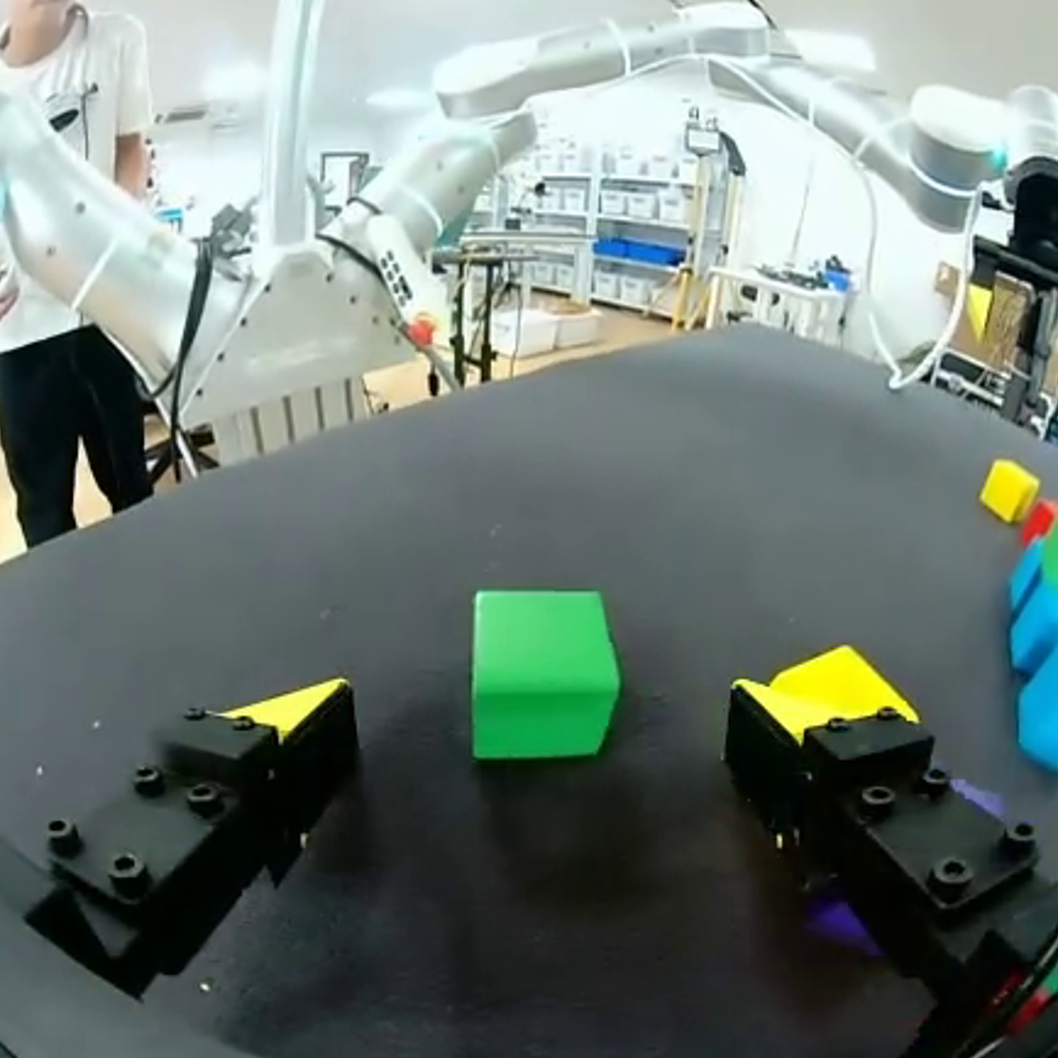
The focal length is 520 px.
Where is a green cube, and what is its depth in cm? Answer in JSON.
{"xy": [548, 678], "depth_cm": 10.0}
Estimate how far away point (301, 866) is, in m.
0.08
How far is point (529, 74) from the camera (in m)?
0.50
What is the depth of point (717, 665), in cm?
14.3
